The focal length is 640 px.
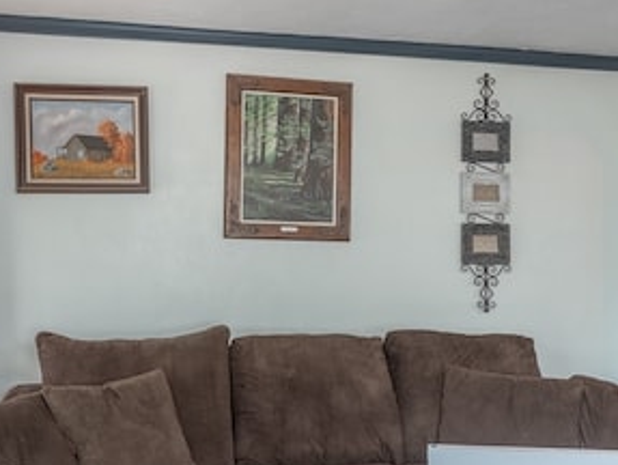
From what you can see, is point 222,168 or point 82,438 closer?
point 82,438

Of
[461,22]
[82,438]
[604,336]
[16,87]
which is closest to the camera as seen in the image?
[82,438]

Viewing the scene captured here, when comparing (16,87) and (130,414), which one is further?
(16,87)

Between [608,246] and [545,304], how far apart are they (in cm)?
48

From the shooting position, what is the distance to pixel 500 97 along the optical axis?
374 cm

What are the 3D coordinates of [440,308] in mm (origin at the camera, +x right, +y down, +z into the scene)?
(648, 412, 3570)

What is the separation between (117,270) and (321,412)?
1151 mm

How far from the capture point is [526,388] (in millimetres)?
2725

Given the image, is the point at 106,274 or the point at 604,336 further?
the point at 604,336

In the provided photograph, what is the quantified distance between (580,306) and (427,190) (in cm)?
108

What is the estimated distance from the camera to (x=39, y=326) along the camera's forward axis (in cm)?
279

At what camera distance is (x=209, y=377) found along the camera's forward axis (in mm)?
2541

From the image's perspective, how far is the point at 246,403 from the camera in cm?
257

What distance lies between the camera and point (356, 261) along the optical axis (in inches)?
134

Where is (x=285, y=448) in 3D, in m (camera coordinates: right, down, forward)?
(-0.11, 0.86, 2.53)

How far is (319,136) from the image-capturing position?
3.33 metres

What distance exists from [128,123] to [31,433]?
63.1 inches

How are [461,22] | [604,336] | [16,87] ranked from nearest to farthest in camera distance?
[16,87] → [461,22] → [604,336]

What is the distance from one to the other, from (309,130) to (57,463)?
2.05 metres

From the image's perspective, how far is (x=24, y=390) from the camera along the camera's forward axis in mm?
2304

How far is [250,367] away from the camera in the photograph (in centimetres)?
264

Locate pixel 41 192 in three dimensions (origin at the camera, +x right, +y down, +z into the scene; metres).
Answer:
(-1.25, -0.19, 2.82)

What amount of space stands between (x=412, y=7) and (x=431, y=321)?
5.10ft
